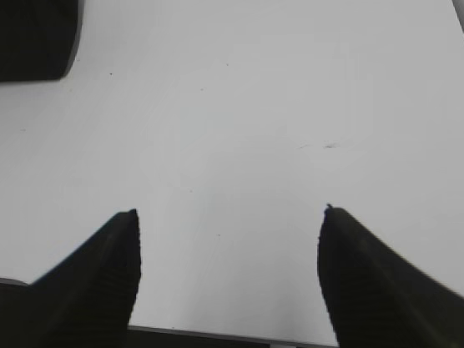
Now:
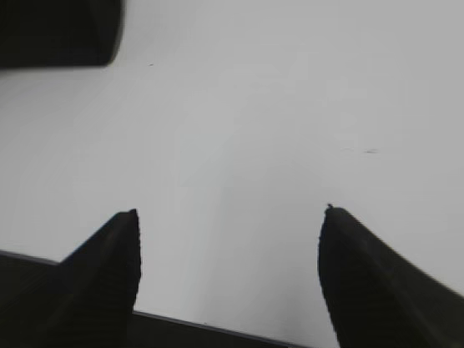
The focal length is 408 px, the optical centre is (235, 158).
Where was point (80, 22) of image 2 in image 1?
[32, 35]
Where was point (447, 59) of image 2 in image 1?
[399, 54]
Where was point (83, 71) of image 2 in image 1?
[38, 85]
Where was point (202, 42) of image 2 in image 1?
[160, 50]
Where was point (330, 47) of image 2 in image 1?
[287, 49]
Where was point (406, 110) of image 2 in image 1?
[363, 105]
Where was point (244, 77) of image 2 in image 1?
[204, 81]
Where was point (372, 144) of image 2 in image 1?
[333, 139]
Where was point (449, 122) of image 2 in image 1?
[405, 113]
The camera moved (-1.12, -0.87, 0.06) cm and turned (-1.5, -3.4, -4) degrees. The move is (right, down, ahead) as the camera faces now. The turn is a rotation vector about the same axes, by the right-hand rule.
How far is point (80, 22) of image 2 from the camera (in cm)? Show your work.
Same point in image 1: (32, 35)
Lens distortion: small
Without the rotation = (32, 35) rotated by (1.5, 3.4, 4) degrees = (69, 14)
Shift in x = 69 - 80 = -11 px
Pixels from centre = 69 - 235 = -166 px
Depth = (focal length * move right - pixels from centre * move ahead) / shift = (408 * (-1.12) - (-166) * 0.06) / (-11) = (-456.96 - (-9.96)) / (-11) = -447 / (-11) = 40.6 cm
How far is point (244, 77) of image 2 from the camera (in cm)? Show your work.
Same point in image 1: (204, 81)
Lens distortion: small
Without the rotation = (204, 81) rotated by (1.5, 3.4, 4) degrees = (234, 69)
Shift in x = 234 - 244 = -10 px
Pixels from centre = 234 - 235 = -1 px
Depth = (focal length * move right - pixels from centre * move ahead) / shift = (408 * (-1.12) - (-1) * 0.06) / (-10) = (-456.96 - (-0.06)) / (-10) = -456.9 / (-10) = 45.7 cm
